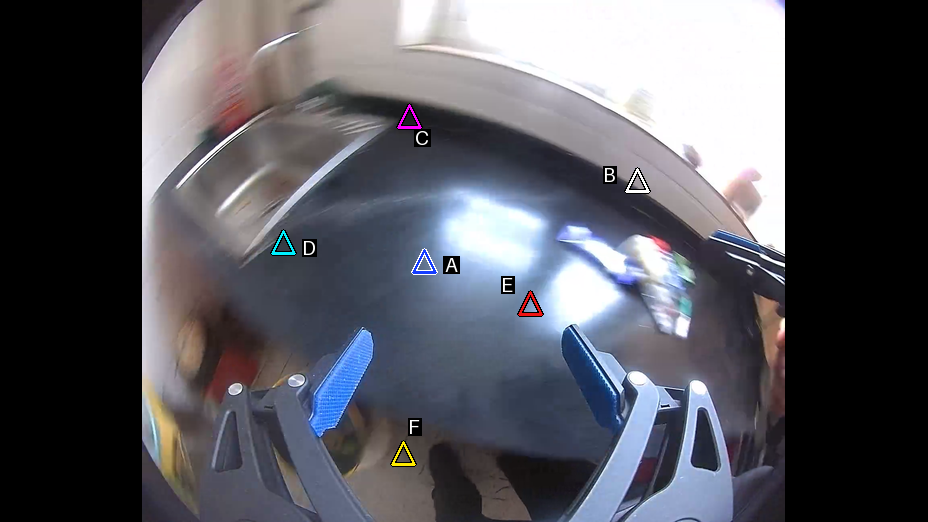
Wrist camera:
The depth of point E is 29.5 centimetres.
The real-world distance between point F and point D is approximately 29.8 centimetres.
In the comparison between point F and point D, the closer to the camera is point F.
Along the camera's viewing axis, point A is 30.0 centimetres out.
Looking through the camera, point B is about 41.4 centimetres away.
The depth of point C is 48.7 centimetres.
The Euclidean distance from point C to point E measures 47.9 centimetres.
